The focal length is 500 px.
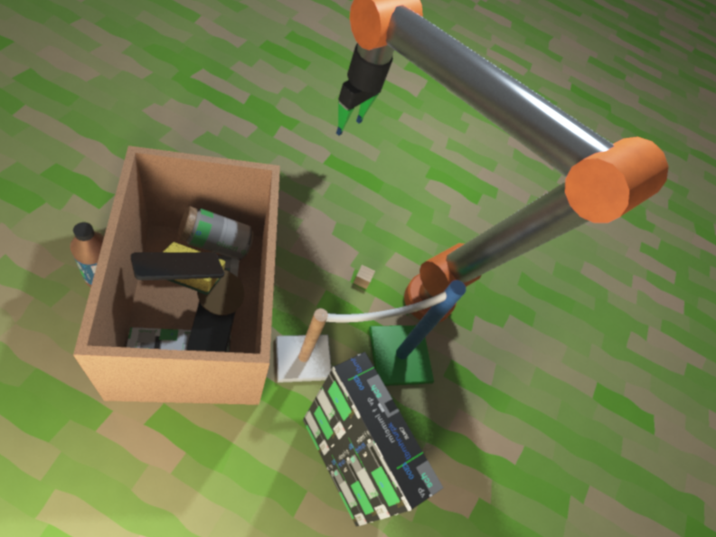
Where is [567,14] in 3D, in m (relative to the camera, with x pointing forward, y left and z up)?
(1.924, -0.807, 0.977)

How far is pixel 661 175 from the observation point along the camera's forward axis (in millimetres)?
626

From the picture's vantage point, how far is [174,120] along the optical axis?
47.28 inches

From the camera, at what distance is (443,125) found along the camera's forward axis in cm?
142.5

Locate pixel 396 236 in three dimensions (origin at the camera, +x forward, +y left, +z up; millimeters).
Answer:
(1183, -91, 76)

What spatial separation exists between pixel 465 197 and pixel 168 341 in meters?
0.804

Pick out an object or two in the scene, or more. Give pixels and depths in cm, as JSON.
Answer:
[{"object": "box", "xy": [368, 444], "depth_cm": 65.7}, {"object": "coaster", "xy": [223, 296], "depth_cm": 90.2}, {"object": "phone", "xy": [175, 266], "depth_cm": 82.8}, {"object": "cube", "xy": [363, 277], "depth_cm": 106.6}]

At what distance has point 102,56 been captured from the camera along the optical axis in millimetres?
1250

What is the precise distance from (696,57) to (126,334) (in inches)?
90.48

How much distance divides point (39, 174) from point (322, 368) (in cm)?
71.4

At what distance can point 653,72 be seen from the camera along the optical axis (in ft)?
6.092

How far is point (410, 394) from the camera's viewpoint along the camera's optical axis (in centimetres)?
99.1

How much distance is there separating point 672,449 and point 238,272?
99.5 cm

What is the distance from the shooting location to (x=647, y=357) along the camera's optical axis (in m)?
1.178

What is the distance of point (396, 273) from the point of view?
3.704ft

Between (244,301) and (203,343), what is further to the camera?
(244,301)

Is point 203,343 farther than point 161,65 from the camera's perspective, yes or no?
No

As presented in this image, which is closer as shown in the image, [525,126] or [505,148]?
[525,126]
